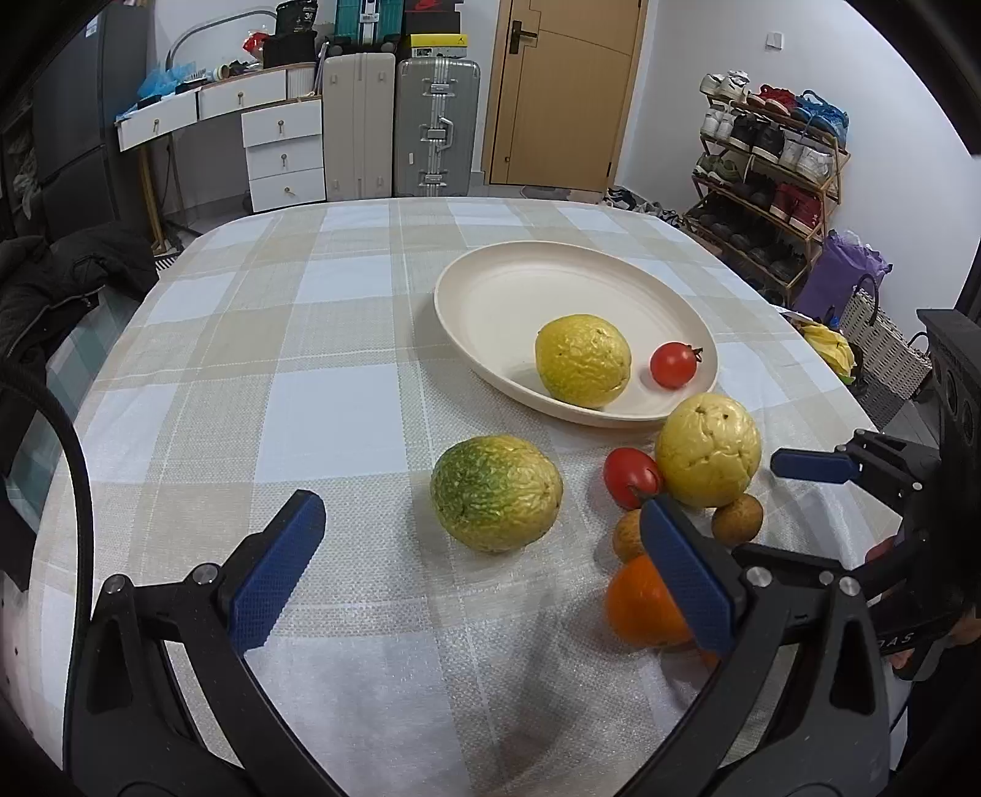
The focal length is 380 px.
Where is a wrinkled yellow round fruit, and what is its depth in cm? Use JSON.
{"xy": [581, 361], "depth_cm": 17.5}
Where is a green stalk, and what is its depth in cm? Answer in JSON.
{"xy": [698, 354], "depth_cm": 21.4}
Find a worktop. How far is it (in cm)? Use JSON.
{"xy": [317, 417], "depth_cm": 18.4}
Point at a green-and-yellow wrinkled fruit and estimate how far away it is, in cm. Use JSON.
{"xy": [496, 492], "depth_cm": 12.0}
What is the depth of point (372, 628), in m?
0.12
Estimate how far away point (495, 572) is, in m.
0.14
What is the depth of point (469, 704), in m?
0.10
